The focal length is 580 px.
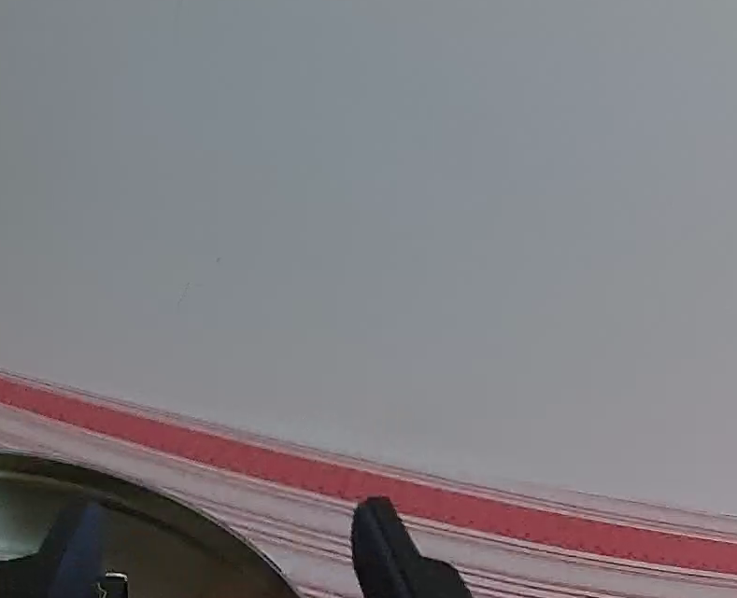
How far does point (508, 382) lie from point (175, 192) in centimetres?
27.1

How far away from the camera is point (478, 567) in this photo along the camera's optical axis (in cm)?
26.9

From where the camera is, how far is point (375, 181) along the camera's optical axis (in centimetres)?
38.5

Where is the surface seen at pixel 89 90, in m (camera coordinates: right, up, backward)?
(-0.199, 0.164, -0.379)

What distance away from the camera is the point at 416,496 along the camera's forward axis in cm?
34.1

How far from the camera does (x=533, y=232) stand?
0.386m

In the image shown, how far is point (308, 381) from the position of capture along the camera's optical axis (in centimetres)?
40.8

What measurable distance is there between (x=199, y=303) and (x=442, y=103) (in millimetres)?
222

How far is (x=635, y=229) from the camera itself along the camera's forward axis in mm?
383

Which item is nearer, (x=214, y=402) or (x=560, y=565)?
(x=560, y=565)

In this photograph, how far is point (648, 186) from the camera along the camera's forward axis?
1.237 ft

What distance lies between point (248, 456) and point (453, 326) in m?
0.164

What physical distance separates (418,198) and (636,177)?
16.2 cm

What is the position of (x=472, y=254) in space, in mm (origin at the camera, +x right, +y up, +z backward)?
(71, 31, -390)

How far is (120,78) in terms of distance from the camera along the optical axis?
1.235 feet

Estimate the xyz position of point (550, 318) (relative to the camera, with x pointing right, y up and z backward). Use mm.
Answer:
(130, -11, -395)

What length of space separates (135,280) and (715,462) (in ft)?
1.599

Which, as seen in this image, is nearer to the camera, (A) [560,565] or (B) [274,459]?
(A) [560,565]

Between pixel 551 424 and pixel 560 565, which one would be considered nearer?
pixel 560 565

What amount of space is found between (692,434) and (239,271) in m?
0.375

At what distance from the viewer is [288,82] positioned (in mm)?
374
